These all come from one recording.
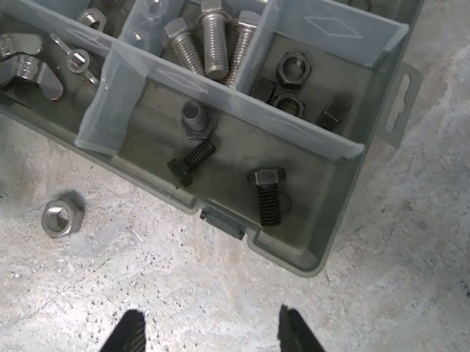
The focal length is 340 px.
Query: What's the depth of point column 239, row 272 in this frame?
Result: Looking through the camera, point column 239, row 272 is about 229 millimeters away.
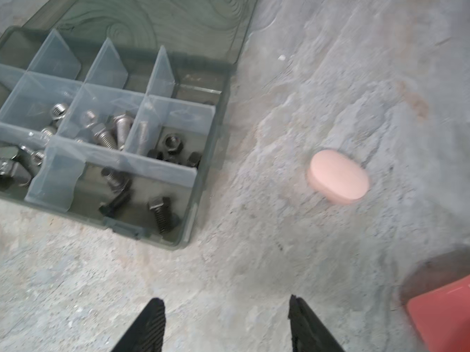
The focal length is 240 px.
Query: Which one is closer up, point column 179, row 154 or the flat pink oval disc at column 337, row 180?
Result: Between point column 179, row 154 and the flat pink oval disc at column 337, row 180, the lens is nearest to the flat pink oval disc at column 337, row 180.
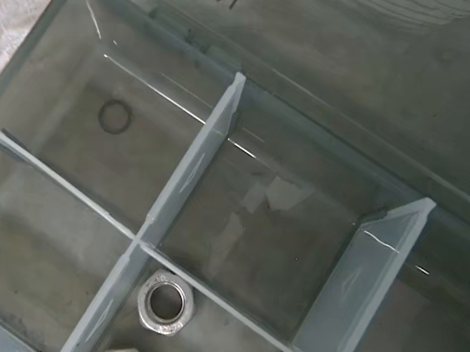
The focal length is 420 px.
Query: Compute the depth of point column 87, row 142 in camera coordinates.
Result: Point column 87, row 142 has a depth from the camera of 191 millimeters.
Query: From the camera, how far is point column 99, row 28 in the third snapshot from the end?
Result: Looking through the camera, point column 99, row 28 in the third snapshot from the end is about 242 millimeters away.
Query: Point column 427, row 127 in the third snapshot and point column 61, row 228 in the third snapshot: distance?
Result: Point column 427, row 127 in the third snapshot and point column 61, row 228 in the third snapshot are 174 millimeters apart.
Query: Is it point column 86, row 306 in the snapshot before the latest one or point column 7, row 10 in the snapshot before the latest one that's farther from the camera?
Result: Out of point column 86, row 306 in the snapshot before the latest one and point column 7, row 10 in the snapshot before the latest one, the one further from the camera is point column 7, row 10 in the snapshot before the latest one.
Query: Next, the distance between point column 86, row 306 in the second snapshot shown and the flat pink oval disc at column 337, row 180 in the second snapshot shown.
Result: distance from point column 86, row 306 in the second snapshot shown to the flat pink oval disc at column 337, row 180 in the second snapshot shown is roughly 270 millimeters
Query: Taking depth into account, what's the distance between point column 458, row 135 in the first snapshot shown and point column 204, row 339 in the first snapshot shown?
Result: Measured in 3D, the distance from point column 458, row 135 in the first snapshot shown to point column 204, row 339 in the first snapshot shown is 201 millimeters.
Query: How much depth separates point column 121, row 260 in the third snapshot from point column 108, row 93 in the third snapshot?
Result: The range offset of point column 108, row 93 in the third snapshot beyond point column 121, row 260 in the third snapshot is 69 millimeters.
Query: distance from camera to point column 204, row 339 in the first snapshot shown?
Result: From the look of it, point column 204, row 339 in the first snapshot shown is 227 millimeters from the camera.
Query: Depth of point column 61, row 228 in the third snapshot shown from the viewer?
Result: The depth of point column 61, row 228 in the third snapshot shown is 181 millimeters.
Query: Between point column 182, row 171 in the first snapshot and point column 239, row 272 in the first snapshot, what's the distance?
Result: From point column 182, row 171 in the first snapshot to point column 239, row 272 in the first snapshot it is 71 millimeters.
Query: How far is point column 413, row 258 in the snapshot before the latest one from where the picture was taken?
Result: From where the picture was taken, point column 413, row 258 in the snapshot before the latest one is about 241 millimeters away.
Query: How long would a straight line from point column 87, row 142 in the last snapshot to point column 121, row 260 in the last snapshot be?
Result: From point column 87, row 142 in the last snapshot to point column 121, row 260 in the last snapshot it is 82 millimeters.
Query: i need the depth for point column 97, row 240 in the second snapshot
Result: Point column 97, row 240 in the second snapshot is at a depth of 246 millimeters.
